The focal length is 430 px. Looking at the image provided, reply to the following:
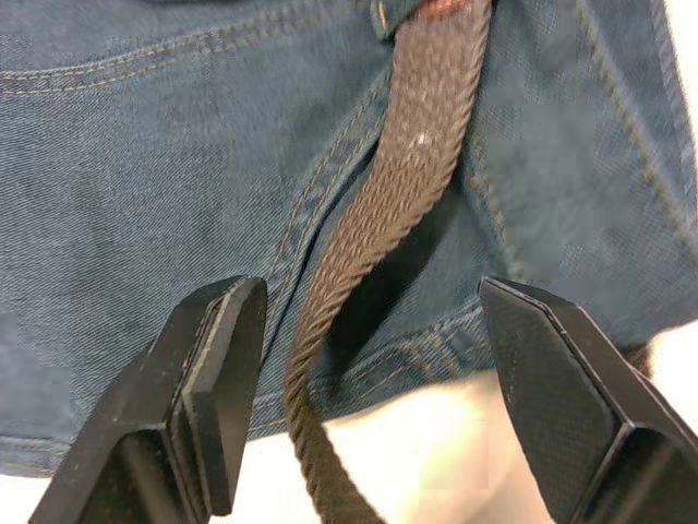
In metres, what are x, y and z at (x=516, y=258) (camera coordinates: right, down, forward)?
(0.042, -0.001, 0.106)

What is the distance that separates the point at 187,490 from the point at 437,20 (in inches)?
4.56

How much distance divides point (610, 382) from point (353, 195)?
76mm

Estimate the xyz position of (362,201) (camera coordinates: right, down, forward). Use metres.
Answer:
(0.003, -0.016, 0.113)

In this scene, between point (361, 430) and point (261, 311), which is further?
point (361, 430)

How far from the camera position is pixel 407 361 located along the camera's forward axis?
0.11 metres

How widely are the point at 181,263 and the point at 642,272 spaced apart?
0.12m

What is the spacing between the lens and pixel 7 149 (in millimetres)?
122

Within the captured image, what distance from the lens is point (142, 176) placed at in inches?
4.85

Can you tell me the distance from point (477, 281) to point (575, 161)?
0.126 ft

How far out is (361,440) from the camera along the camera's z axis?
0.13 metres

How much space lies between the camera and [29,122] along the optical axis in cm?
12.3

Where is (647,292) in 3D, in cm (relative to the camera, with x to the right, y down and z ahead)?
(6.9, 0.7, 9.8)

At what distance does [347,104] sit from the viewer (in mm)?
121

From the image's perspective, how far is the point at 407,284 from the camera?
0.11 metres

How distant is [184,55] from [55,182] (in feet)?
0.18

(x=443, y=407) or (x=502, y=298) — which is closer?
(x=502, y=298)

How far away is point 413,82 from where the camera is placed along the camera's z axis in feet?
0.37

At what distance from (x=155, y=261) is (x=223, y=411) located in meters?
0.08

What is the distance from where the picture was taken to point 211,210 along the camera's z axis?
4.89 inches
